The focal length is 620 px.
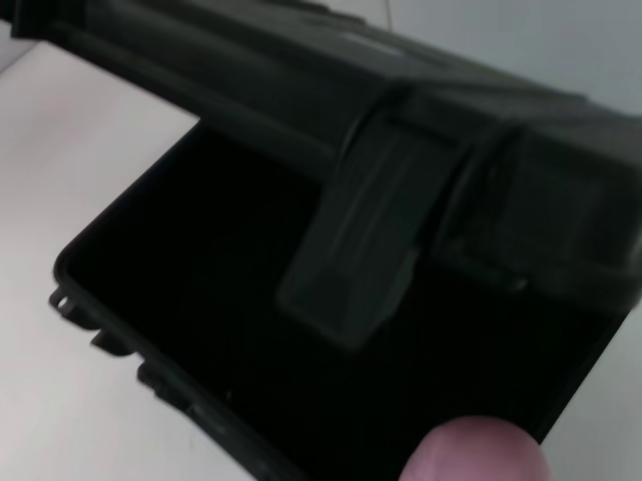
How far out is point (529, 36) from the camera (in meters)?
0.456

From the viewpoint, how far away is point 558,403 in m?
0.264

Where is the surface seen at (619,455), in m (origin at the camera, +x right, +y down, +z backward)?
(0.164, 0.115, -0.327)

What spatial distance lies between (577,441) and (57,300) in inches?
11.36

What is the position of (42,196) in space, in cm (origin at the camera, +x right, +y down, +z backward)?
(-22.3, -3.2, -53.5)

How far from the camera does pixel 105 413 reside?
1.339 ft

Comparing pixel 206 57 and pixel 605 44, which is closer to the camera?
pixel 206 57

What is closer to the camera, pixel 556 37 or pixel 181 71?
pixel 181 71

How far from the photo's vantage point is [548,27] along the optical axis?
0.452 m

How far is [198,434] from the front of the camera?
384 millimetres

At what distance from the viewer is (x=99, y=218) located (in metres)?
0.366

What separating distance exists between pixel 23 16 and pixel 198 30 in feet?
0.231

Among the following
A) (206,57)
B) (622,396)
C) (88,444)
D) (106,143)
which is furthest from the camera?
(106,143)

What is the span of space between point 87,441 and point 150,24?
30.4 cm

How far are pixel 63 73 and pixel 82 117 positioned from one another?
0.075 m

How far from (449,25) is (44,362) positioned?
0.389 m

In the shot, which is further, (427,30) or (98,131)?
(98,131)

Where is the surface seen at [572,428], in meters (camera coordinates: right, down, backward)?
(0.143, 0.104, -0.337)

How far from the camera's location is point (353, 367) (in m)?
0.370

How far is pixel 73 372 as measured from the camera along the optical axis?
43.3cm

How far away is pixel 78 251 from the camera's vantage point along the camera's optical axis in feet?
1.183

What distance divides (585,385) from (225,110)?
275 mm

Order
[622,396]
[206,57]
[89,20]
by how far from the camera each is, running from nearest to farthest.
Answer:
[206,57], [89,20], [622,396]
